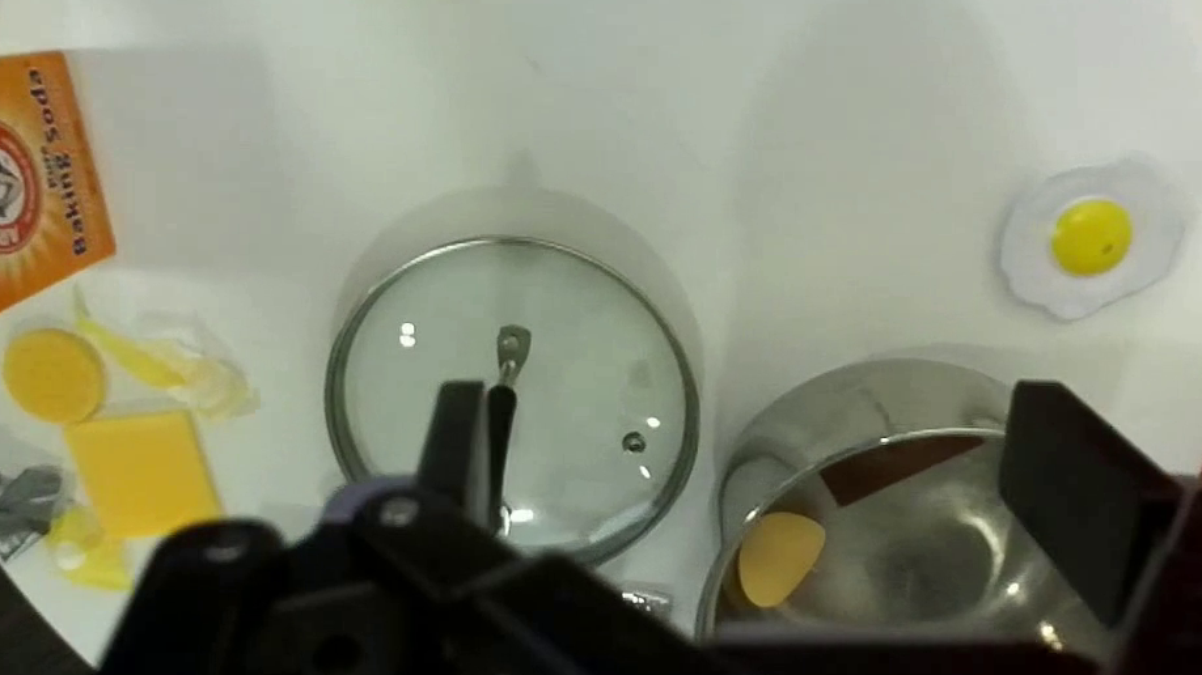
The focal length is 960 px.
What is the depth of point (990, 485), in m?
0.431
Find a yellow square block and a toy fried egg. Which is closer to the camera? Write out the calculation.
Yellow square block: pixel (138, 453), depth ≈ 47.0 cm
Toy fried egg: pixel (1092, 237), depth ≈ 38.8 cm
Depths: 38.8 < 47.0
Closer: toy fried egg
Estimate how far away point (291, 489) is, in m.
0.469
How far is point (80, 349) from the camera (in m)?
0.453
